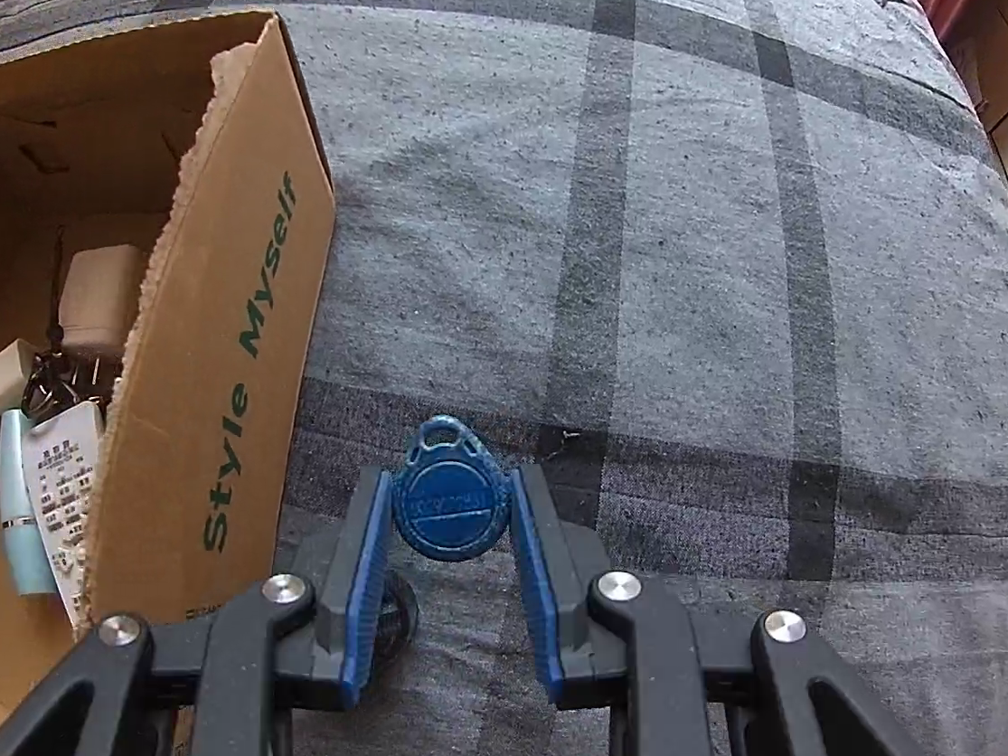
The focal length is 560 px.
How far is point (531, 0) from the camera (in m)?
0.313
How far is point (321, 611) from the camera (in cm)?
7.2
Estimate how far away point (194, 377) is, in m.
0.134
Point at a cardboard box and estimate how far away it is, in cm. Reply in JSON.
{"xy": [77, 137], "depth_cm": 21.0}
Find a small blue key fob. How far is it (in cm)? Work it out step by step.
Position in the image: (448, 493)
Edges: (407, 454), (495, 542)
Apparent size = sqrt((495 - 407)^2 + (542 - 454)^2) = 124 px
True size ≈ 2.7 cm
Depth = focal length * true size / apparent size = 560 * 2.7 / 124 = 12.2 cm
